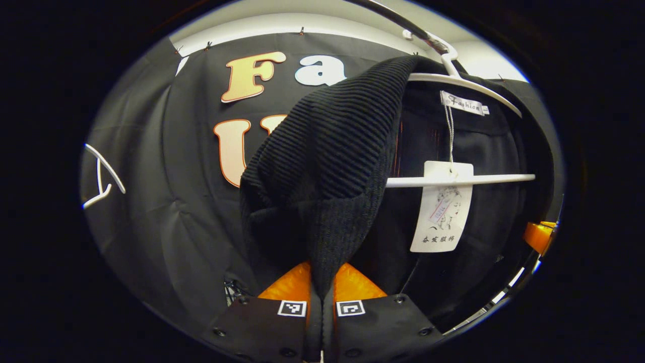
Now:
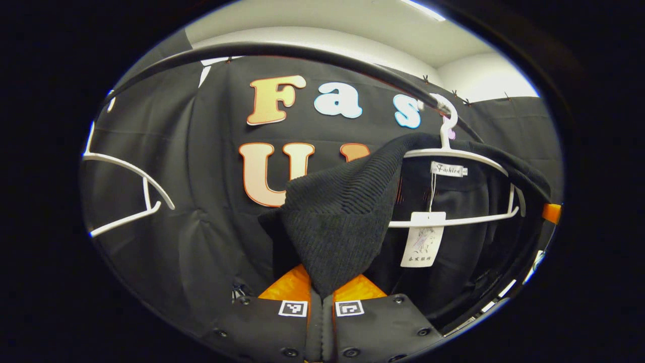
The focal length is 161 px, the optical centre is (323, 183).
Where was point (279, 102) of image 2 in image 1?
[256, 77]
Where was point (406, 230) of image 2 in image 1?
[418, 191]
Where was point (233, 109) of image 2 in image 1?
[208, 91]
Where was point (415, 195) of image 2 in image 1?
[426, 136]
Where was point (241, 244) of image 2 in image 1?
[226, 234]
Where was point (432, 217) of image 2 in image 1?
[456, 171]
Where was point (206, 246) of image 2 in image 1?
[191, 239]
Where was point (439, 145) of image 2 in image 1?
[446, 74]
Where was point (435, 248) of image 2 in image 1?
[461, 222]
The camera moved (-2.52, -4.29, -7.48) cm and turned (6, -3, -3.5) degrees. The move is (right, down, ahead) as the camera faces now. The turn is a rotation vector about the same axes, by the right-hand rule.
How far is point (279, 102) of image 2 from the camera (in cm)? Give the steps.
Same point in image 1: (256, 77)
Lens distortion: too large to triangulate
Estimated depth ≈ 66.1 cm
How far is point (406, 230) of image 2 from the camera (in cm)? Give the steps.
Same point in image 1: (418, 191)
Lens distortion: too large to triangulate
Estimated depth ≈ 17.8 cm
